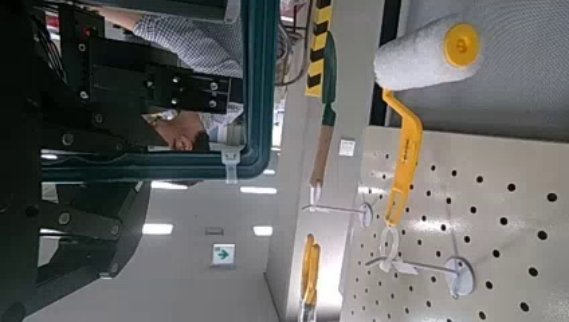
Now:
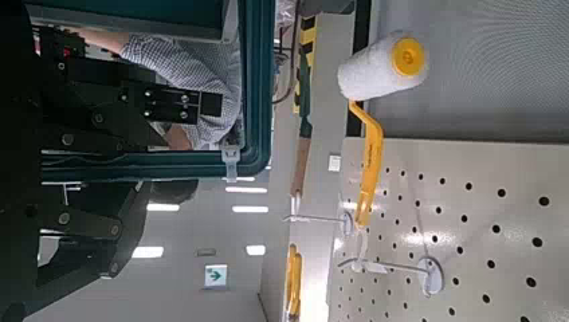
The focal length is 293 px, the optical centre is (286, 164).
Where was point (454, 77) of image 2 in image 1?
[497, 66]
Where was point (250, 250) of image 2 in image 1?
[257, 230]
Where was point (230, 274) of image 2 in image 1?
[237, 253]
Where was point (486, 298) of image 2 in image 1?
[525, 306]
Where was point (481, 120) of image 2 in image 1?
[527, 115]
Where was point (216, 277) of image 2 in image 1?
[224, 255]
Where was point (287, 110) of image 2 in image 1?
[299, 92]
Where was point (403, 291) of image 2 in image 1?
[426, 289]
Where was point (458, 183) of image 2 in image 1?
[498, 183]
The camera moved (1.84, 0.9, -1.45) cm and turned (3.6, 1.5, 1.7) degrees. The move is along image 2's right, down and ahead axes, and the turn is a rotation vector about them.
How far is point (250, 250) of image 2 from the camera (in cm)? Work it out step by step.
Same point in image 1: (257, 230)
Lens distortion: small
Corrected for the turn = (257, 230) rotated by (-3.6, -1.5, -1.7) degrees = (251, 251)
Disparity in x = 251 - 250 = 1 px, too small to triangulate
Estimated depth ~ 393.6 cm
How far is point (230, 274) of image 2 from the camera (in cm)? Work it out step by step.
Same point in image 1: (237, 253)
Lens distortion: small
Corrected for the turn = (237, 253) rotated by (-3.6, -1.5, -1.7) degrees = (231, 276)
Disparity in y = 276 - 274 = 2 px, too small to triangulate
Estimated depth ~ 375.3 cm
